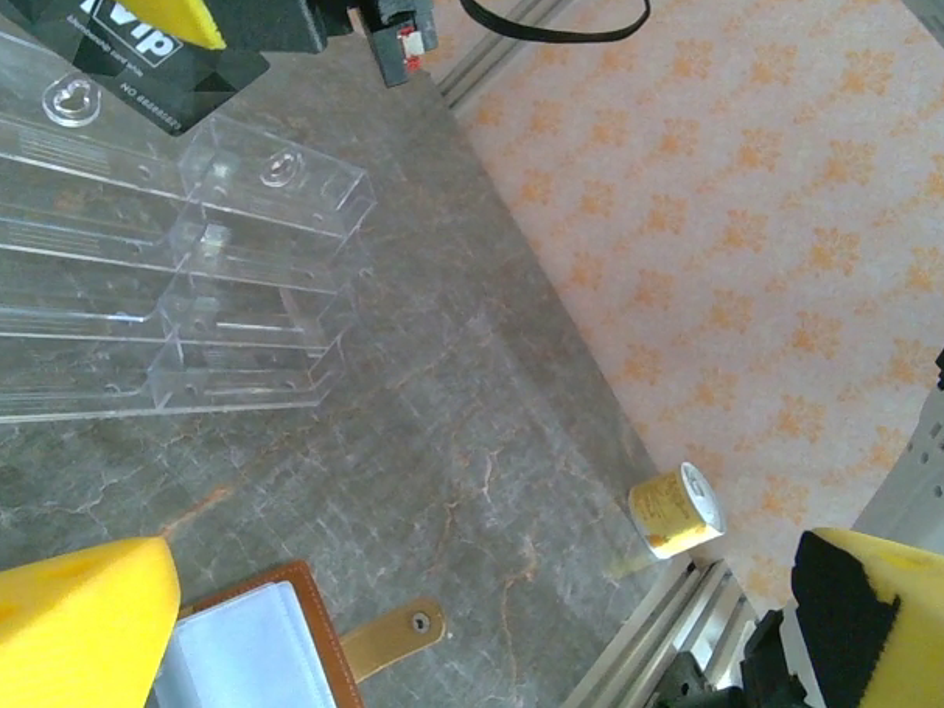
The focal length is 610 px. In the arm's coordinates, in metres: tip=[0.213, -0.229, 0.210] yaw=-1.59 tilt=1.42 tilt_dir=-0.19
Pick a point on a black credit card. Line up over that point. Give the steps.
Black credit card: at (174, 81)
Where the gripper would land: below the image
Error right in the image ≈ -0.096 m
Error up in the image ≈ 0.199 m
Image right, in the arm's axes = (cos(yaw), sin(yaw)) = (cos(-1.59), sin(-1.59)) = (-0.019, -1.000)
Image up, in the arm's axes = (-sin(yaw), cos(yaw)) = (1.000, -0.019)
Move = error right * image right + error up * image up = -0.096 * (-0.019, -1.000) + 0.199 * (1.000, -0.019) = (0.201, 0.092) m
Target = tip + move = (0.213, -0.229) + (0.201, 0.092) = (0.414, -0.137) m
Length of the move = sqrt(0.201^2 + 0.092^2) = 0.221 m
Already lined up (within 0.02 m)? 0.221 >= 0.02, so no
